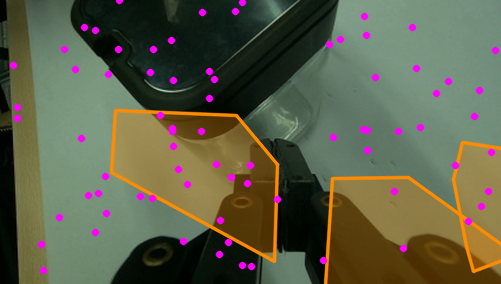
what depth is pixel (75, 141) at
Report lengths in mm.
175mm
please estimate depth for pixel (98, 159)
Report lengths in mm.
167mm
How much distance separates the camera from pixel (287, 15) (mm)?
79mm
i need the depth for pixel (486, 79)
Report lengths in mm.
142mm
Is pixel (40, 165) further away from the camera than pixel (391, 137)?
yes
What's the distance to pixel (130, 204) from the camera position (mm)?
152mm
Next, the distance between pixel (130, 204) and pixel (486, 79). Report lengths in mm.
215mm
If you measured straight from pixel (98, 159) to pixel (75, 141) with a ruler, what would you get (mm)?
26mm
